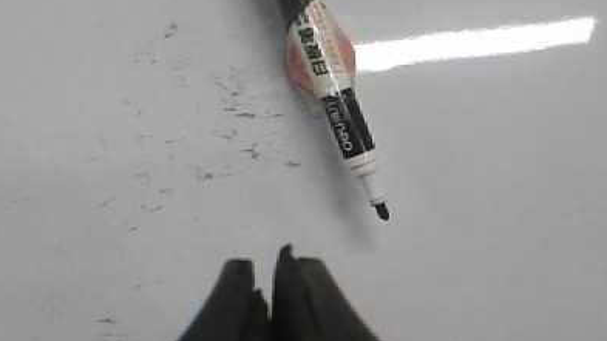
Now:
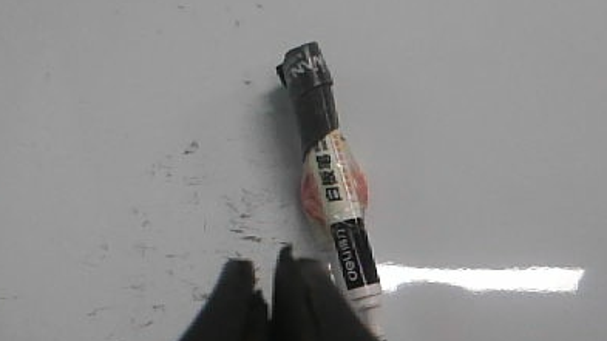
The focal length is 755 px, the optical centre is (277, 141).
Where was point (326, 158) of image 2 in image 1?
[309, 31]
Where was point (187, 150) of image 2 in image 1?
[167, 33]
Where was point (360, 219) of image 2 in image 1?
[350, 89]
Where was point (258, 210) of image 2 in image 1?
[248, 85]
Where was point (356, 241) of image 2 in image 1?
[348, 111]
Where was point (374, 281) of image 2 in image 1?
[370, 148]
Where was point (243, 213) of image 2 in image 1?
[233, 91]
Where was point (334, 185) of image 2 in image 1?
[320, 59]
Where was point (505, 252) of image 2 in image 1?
[499, 95]
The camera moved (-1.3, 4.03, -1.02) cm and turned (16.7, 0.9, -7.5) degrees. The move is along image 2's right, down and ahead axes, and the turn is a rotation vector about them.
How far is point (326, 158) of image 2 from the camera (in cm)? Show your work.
Same point in image 1: (309, 31)
Lens distortion: small
Without the rotation = (309, 31) rotated by (-16.7, -0.9, 7.5) degrees = (297, 256)
Parallax in y = 256 - 158 = 98 px
Pixels from centre = 256 - 141 = 115 px
Depth = (focal length × move down - pixels from centre × move ahead) / parallax = (755 × 4.03 - 115 × (-1.02)) / 98 = (3042.65 - (-117.3)) / 98 = 3159.95 / 98 = 32.2 cm
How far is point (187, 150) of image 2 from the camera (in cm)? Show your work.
Same point in image 1: (167, 33)
Lens distortion: small
Without the rotation = (167, 33) rotated by (-16.7, -0.9, 7.5) degrees = (156, 240)
Parallax in y = 240 - 150 = 90 px
Pixels from centre = 240 - 141 = 99 px
Depth = (focal length × move down - pixels from centre × move ahead) / parallax = (755 × 4.03 - 99 × (-1.02)) / 90 = (3042.65 - (-100.98)) / 90 = 3143.63 / 90 = 34.9 cm
